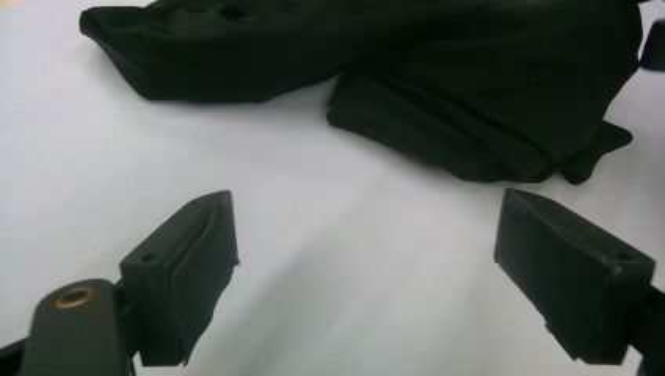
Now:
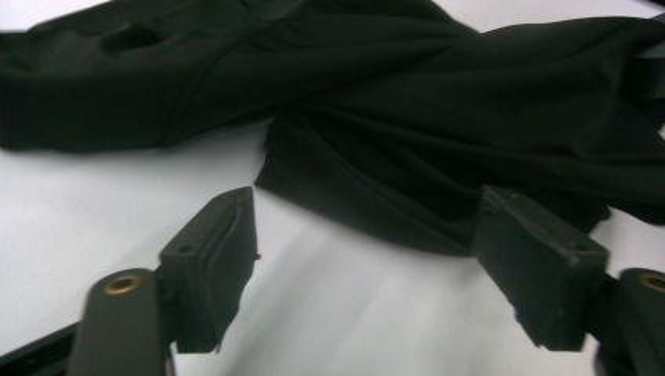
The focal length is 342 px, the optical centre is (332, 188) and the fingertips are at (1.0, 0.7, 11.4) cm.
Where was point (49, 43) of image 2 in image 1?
[173, 17]
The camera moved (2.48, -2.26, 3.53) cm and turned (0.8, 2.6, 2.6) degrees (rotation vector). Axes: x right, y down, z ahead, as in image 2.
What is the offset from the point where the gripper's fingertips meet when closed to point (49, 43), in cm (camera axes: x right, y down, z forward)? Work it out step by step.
Match in image 1: (173, 17)
Lens distortion: small
With the camera's turn undone = (173, 17) rotated by (-0.8, -2.6, -2.6) degrees = (147, 27)
Disparity in x = 147 − 49 = 98 px
Pixels from centre = 147 − 332 = -185 px
Depth = (focal length × move right − pixels from centre × move ahead) ÷ disparity = (342 × 2.48 − (-185) × 3.53) ÷ 98 = (848.16 − (-653.05)) ÷ 98 = 1501.21 ÷ 98 = 15.3 cm
Right of the camera ≈ -12.8 cm
Down from the camera ≈ -6.6 cm
From the fingertips = (right, down, depth) − fingertips = (-12.8, -6.6, 15.3) − (1.0, 0.7, 11.4) = (-13.8, -7.3, 3.9) cm
Would the fingertips close on that exact spot? no
